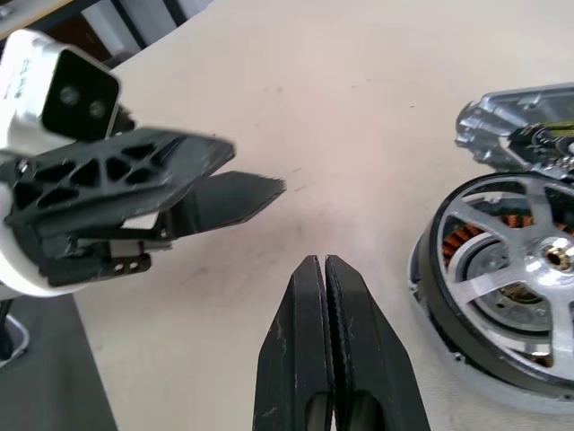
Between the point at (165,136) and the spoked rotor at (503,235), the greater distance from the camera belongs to the spoked rotor at (503,235).
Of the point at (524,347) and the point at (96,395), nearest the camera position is the point at (524,347).
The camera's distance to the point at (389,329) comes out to 0.071 m.
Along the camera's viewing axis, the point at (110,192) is 0.108 m out.
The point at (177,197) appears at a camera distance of 0.107 m.
